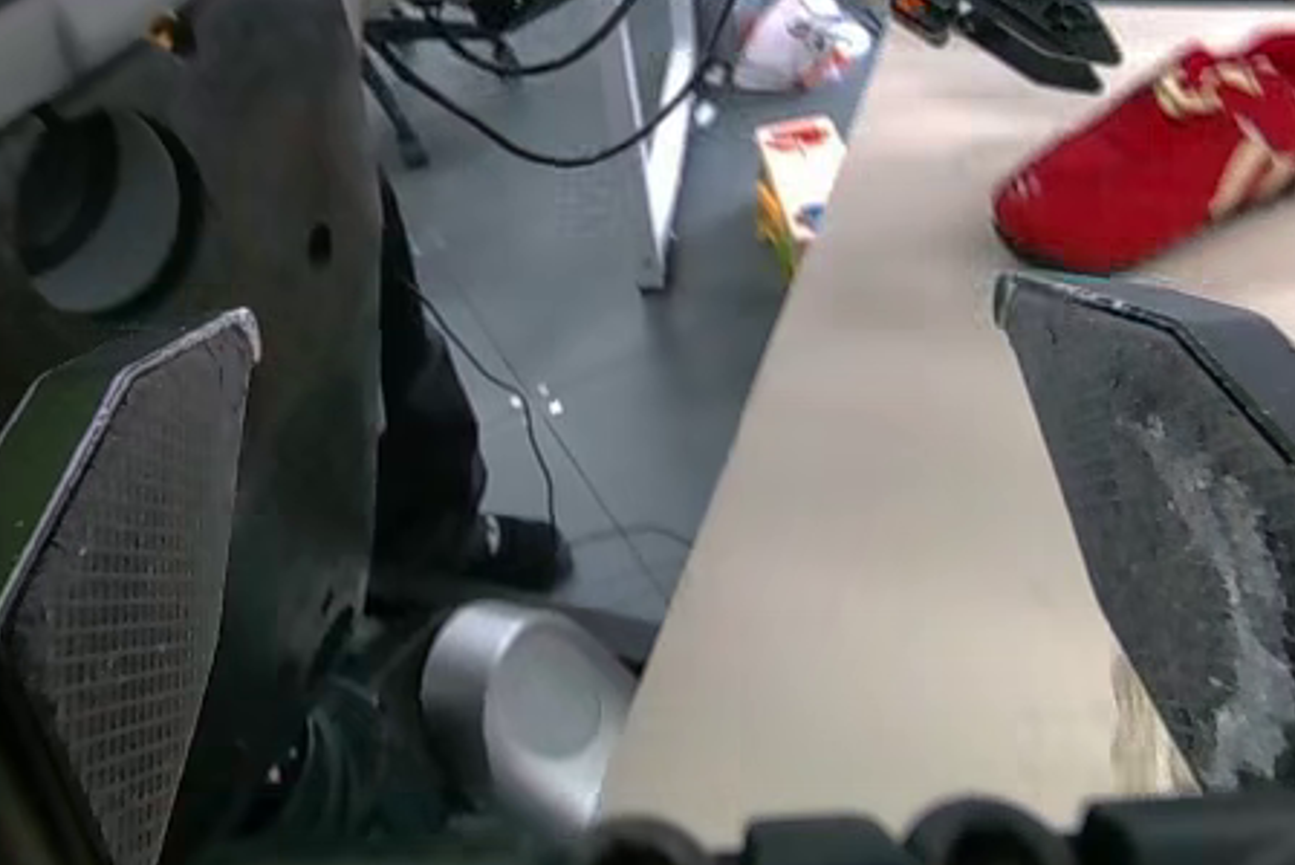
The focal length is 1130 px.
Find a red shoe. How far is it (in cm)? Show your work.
Location: (1221, 137)
Edge pixels: (1140, 87), (1206, 225)
Apparent size = √((1206 - 1140)² + (225 - 87)²) = 153 px
Real size ≈ 6.6 cm
Distance = focal length × real size / apparent size = 1130 × 6.6 / 153 = 48.7 cm
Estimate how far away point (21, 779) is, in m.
0.06
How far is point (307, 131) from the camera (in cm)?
28.0
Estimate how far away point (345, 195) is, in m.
0.30
